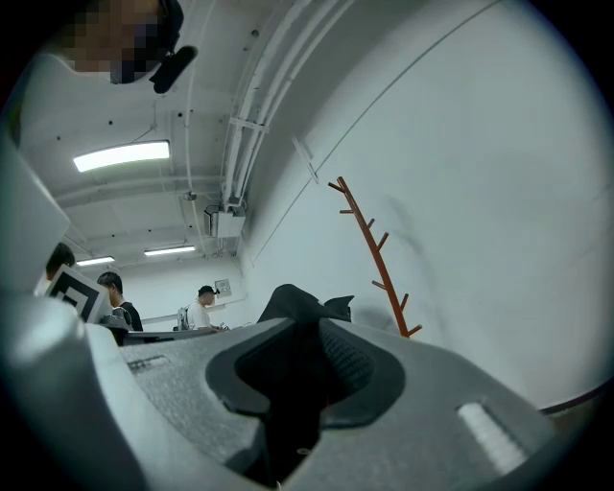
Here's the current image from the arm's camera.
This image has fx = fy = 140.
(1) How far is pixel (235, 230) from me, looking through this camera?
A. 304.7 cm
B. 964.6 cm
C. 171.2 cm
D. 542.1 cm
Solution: A
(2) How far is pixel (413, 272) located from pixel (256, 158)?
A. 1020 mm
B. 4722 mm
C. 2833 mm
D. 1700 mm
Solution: C
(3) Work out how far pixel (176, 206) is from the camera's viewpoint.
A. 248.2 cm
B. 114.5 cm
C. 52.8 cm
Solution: A
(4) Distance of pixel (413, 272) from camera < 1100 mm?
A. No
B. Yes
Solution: B
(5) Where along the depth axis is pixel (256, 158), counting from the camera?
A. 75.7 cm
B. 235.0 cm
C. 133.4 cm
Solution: B
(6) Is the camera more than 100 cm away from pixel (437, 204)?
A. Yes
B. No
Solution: B
